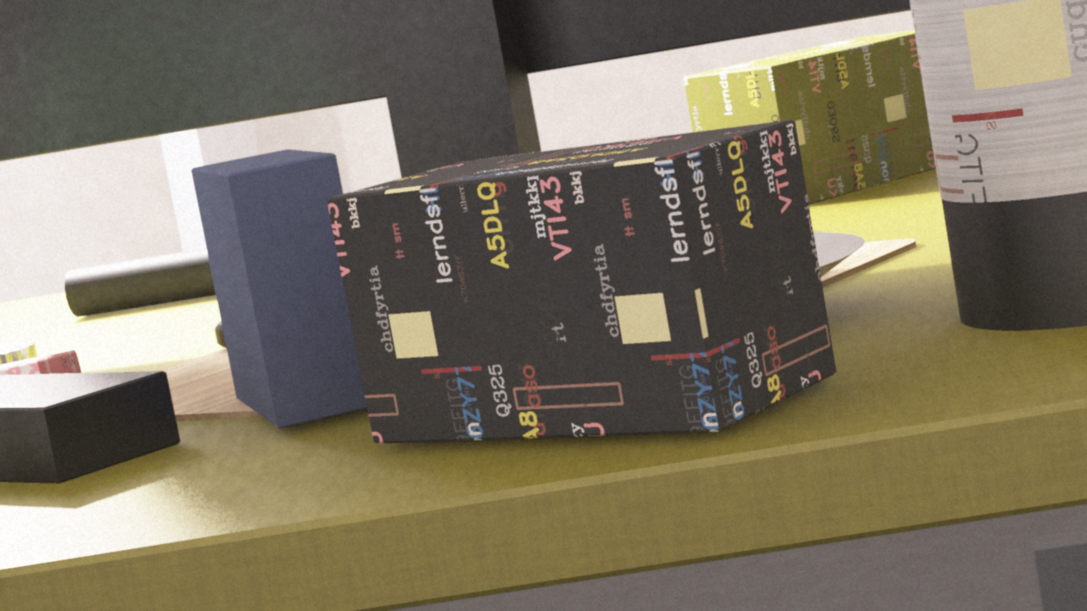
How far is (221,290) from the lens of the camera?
823 millimetres

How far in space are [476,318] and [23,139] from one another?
0.476 metres

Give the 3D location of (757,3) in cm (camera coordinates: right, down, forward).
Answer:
(8.7, -12.2, 96.0)

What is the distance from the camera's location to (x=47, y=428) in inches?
29.52

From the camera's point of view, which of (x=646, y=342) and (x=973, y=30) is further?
(x=973, y=30)

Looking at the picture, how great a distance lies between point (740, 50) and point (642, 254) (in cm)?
469.8

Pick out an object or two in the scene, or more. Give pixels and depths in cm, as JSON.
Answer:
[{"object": "monitor", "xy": [339, 59], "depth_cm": 102.8}]

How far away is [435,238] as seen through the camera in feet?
2.224

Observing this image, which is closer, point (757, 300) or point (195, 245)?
point (757, 300)

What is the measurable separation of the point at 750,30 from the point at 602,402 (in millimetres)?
344

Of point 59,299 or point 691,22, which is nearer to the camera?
point 691,22

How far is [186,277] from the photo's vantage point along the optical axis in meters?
1.207

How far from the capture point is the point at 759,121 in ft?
3.764

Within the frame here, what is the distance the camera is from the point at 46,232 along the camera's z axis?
443.6 cm

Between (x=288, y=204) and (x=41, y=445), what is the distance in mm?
110

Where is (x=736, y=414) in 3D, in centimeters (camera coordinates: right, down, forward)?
(5.2, 3.0, 64.2)

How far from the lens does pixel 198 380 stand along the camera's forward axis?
0.910 meters

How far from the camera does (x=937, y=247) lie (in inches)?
36.45
